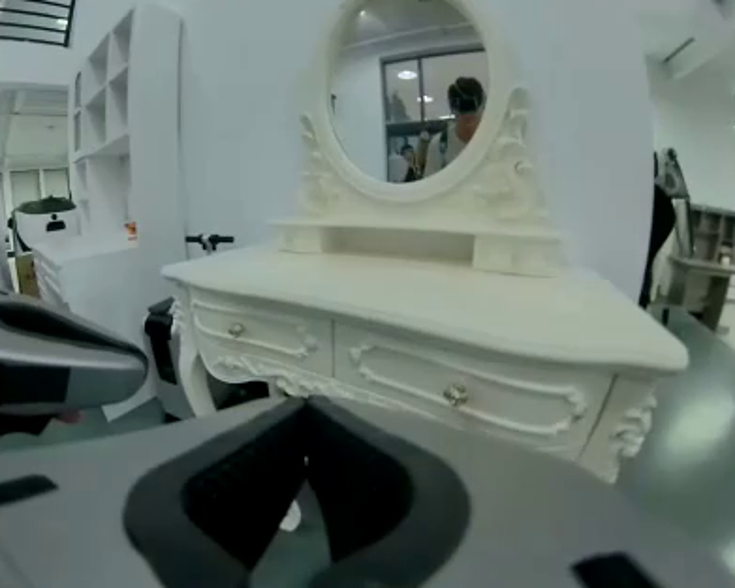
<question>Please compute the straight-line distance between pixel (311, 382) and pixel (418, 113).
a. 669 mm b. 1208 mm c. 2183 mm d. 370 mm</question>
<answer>a.</answer>
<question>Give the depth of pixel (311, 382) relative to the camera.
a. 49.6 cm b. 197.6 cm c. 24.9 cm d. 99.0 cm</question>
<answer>a.</answer>
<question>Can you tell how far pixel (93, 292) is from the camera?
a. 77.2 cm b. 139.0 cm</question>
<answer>a.</answer>
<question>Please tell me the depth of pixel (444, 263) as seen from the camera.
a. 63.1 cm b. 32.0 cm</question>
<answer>a.</answer>
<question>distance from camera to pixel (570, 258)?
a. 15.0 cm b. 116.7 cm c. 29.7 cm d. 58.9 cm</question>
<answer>d.</answer>
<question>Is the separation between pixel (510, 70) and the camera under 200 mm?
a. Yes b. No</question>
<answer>b.</answer>
